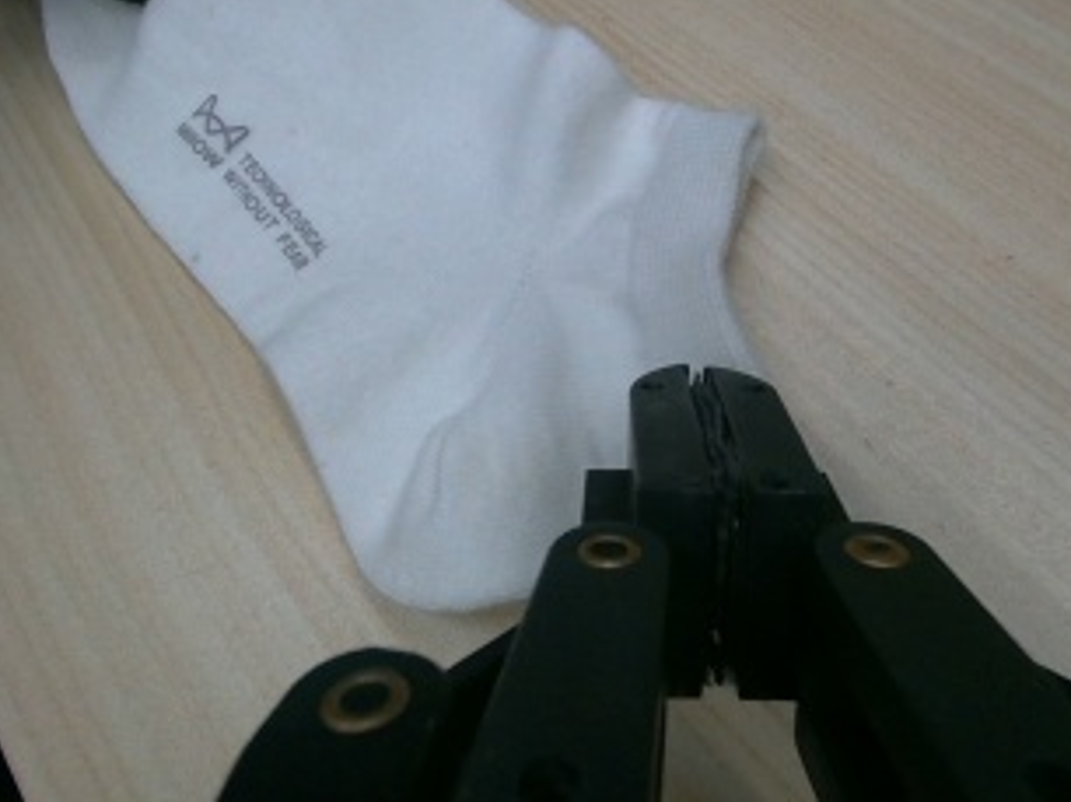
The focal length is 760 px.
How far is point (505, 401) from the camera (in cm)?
9.9
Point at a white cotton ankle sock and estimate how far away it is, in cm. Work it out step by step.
Position in the image: (446, 215)
Endpoints: (230, 315), (613, 70)
Apparent size = sqrt((613 - 230)^2 + (315 - 70)^2) = 455 px
Real size ≈ 8.1 cm
Distance from the camera = focal length * real size / apparent size = 760 * 8.1 / 455 = 13.5 cm
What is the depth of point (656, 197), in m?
0.13
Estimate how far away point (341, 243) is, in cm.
13.7
